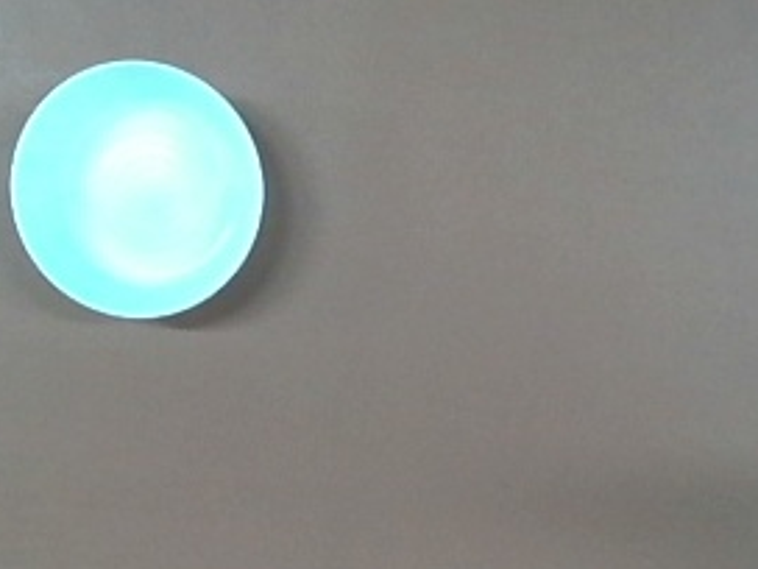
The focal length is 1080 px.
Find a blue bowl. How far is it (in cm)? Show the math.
Pixel: (137, 191)
Endpoints: (137, 59), (137, 319)
Span in pixels = 319 - 59 = 260 px
Physical span: about 12.4 cm
Depth = focal length * physical span / span in pixels = 1080 * 12.4 / 260 = 51.5 cm
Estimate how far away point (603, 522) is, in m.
0.574
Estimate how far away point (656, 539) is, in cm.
57.5
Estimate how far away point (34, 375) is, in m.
0.565
